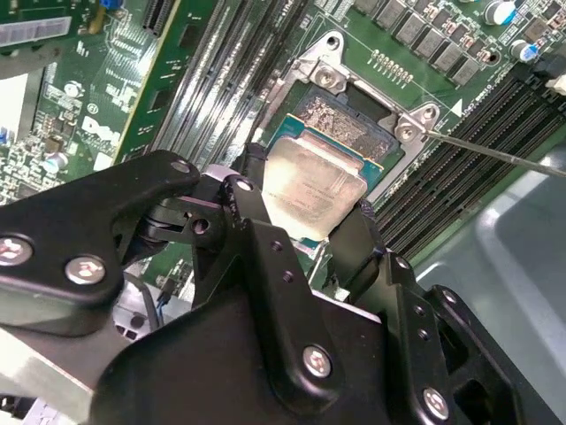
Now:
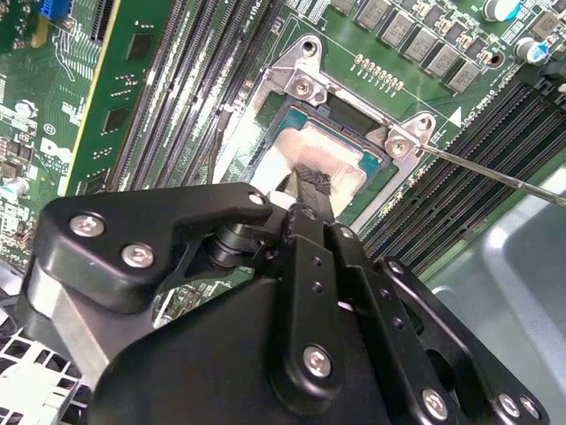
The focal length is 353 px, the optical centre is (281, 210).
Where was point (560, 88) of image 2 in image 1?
[546, 84]
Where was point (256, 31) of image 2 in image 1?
[287, 26]
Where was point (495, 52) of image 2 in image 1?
[493, 52]
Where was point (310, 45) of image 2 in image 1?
[334, 40]
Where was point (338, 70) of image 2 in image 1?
[356, 63]
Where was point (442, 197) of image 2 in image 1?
[442, 180]
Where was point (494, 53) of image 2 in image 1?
[492, 52]
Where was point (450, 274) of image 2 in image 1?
[448, 250]
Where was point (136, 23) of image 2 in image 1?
[189, 15]
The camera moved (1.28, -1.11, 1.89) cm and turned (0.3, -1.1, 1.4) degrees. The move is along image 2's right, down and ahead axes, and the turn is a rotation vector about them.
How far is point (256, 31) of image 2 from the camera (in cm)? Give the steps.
Match in image 1: (287, 26)
Lens distortion: small
With the camera's turn undone = (287, 26) rotated by (-0.3, 1.1, -1.4) degrees = (289, 28)
Shift in x = 289 − 256 = 33 px
Pixels from centre = 289 − 281 = 8 px
Depth = (focal length × move right − pixels from centre × move ahead) / shift = (353 × 1.28 − 8 × 1.89) / 33 = (451.84 − 15.12) / 33 = 436.72 / 33 = 13.2 cm
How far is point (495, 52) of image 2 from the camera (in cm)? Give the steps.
Match in image 1: (493, 52)
Lens distortion: small
With the camera's turn undone = (493, 52) rotated by (-0.3, 1.1, -1.4) degrees = (498, 47)
Shift in y = 47 − 52 = -5 px, too small to triangulate
Depth ≈ 12.8 cm
